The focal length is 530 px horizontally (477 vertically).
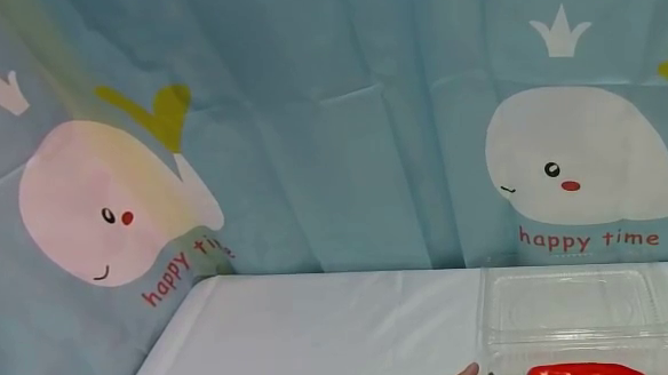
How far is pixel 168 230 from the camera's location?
0.800 metres

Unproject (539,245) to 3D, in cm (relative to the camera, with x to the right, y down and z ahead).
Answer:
(26.6, 8.1, 66.3)

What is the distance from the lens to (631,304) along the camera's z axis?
0.575 m

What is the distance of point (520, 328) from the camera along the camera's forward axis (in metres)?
0.594

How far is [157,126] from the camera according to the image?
0.667 meters

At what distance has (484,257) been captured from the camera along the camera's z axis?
0.701 metres

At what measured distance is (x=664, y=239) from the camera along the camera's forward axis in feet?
1.967

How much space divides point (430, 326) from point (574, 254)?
0.219 metres

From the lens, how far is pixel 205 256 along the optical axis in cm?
84.6

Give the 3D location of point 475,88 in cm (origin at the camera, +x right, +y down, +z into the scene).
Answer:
(14.6, -11.6, 55.6)

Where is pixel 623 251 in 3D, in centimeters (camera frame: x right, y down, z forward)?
(37.1, 8.8, 62.4)

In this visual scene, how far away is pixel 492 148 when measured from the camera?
59.8 cm

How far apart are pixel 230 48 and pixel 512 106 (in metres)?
0.283

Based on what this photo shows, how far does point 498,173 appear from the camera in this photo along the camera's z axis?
0.621 m
